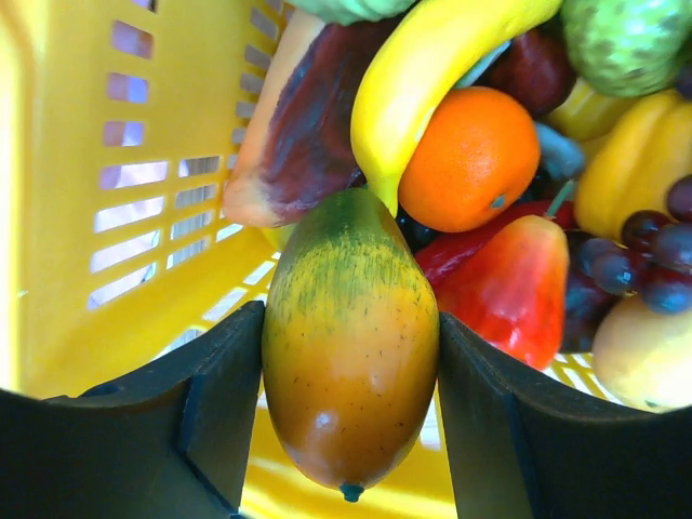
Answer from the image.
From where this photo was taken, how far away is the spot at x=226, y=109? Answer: 8.6 inches
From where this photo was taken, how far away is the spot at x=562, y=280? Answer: 7.9 inches
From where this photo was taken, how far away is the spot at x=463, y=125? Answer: 7.6 inches
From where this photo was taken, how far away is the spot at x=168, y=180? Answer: 7.2 inches
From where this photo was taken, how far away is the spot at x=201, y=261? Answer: 9.0 inches
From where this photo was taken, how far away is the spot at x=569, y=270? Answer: 8.8 inches
